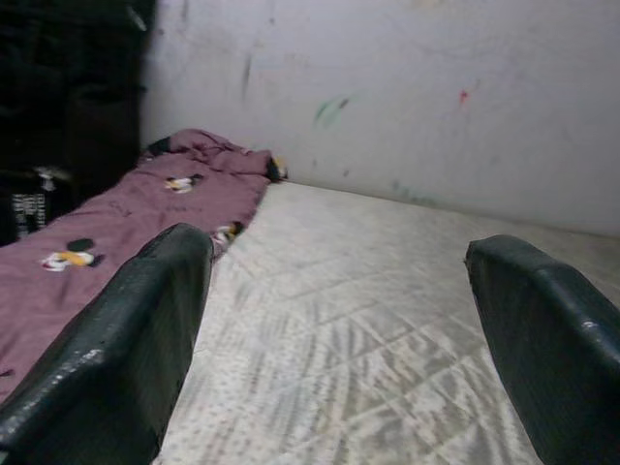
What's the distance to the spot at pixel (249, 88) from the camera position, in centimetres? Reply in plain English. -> Estimated at 138.1 cm.
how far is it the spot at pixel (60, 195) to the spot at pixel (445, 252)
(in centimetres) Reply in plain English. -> It's about 118.9 cm.
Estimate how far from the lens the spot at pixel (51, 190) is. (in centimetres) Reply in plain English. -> Its depth is about 123.9 cm.
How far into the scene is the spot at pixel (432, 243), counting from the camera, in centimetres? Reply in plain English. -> About 114.8 cm.
